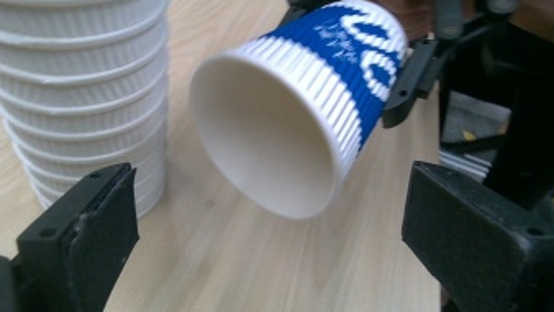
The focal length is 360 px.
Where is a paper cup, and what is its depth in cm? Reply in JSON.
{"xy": [290, 92], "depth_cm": 11.5}
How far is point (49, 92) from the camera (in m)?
0.130
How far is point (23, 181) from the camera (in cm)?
21.7
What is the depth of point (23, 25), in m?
0.110
